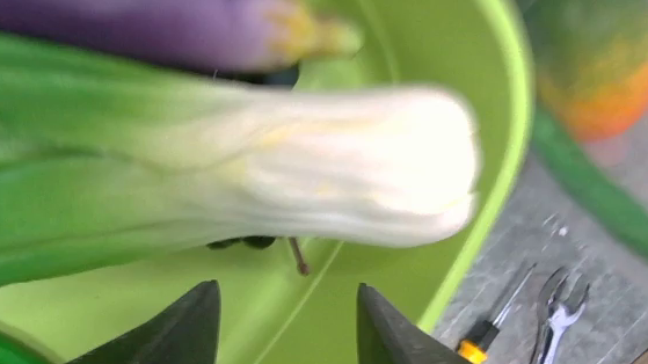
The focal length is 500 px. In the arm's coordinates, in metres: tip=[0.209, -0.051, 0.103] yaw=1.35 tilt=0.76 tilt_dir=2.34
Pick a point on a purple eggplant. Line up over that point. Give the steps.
Purple eggplant: pixel (73, 1)
Spot straight below the gripper: (195, 219)
Offset right in the picture ≈ -0.048 m
Offset up in the picture ≈ 0.081 m
Picture right, in the arm's axes = (cos(yaw), sin(yaw)) = (cos(1.35), sin(1.35)) = (0.219, 0.976)
Picture up, in the arm's axes = (-sin(yaw), cos(yaw)) = (-0.976, 0.219)
Move = offset right × picture right + offset up × picture up = -0.048 × (0.219, 0.976) + 0.081 × (-0.976, 0.219) = (-0.090, -0.029) m
Target = tip + move = (0.209, -0.051) + (-0.090, -0.029) = (0.119, -0.080) m
Distance to move = √((-0.090)² + (-0.029)²) = 0.095 m
Lined up before moving (within 0.02 m)? 0.095 ≥ 0.02, so no
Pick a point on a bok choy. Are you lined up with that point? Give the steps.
Bok choy: pixel (166, 186)
Spot straight below the gripper: (195, 219)
Offset right in the picture ≈ -0.029 m
Offset up in the picture ≈ 0.030 m
Picture right, in the arm's axes = (cos(yaw), sin(yaw)) = (cos(1.35), sin(1.35)) = (0.219, 0.976)
Picture up, in the arm's axes = (-sin(yaw), cos(yaw)) = (-0.976, 0.219)
Move = offset right × picture right + offset up × picture up = -0.029 × (0.219, 0.976) + 0.030 × (-0.976, 0.219) = (-0.036, -0.022) m
Target = tip + move = (0.209, -0.051) + (-0.036, -0.022) = (0.173, -0.073) m
Distance to move = √((-0.036)² + (-0.022)²) = 0.042 m
Lined up (within 0.02 m)? 0.042 ≥ 0.02, so no
